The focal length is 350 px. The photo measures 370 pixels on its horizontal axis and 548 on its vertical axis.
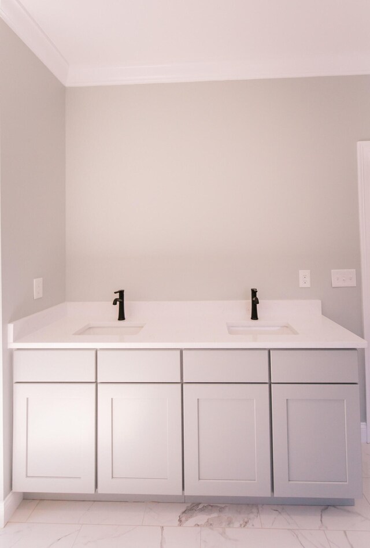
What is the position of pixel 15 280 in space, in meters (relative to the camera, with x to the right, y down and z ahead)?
(-0.87, 0.03, 1.81)

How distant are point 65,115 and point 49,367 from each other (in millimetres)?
1656

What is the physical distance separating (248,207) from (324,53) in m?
1.06

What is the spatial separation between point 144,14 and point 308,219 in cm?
150

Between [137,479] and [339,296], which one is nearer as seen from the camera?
[137,479]

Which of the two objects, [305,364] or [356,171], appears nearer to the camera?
[305,364]

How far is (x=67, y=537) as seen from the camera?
5.20ft

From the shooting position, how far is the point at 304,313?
2.28m

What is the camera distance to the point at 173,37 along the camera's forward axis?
201 cm

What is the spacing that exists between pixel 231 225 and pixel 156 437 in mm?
1346

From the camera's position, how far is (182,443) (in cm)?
172

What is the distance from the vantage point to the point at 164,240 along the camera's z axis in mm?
2344

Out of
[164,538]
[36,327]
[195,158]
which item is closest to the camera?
[164,538]

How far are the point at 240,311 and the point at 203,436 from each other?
33.0 inches

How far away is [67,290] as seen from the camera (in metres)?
2.38

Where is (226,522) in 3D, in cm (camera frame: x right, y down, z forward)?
(20, 118, 166)

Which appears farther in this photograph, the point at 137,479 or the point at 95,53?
the point at 95,53

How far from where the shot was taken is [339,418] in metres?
1.67

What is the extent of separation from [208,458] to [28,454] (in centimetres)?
90

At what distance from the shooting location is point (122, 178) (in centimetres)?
235

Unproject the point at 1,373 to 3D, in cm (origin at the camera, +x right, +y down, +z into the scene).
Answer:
(-89, 48, 170)

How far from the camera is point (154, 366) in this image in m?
1.73

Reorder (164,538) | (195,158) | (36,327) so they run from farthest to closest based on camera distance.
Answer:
1. (195,158)
2. (36,327)
3. (164,538)
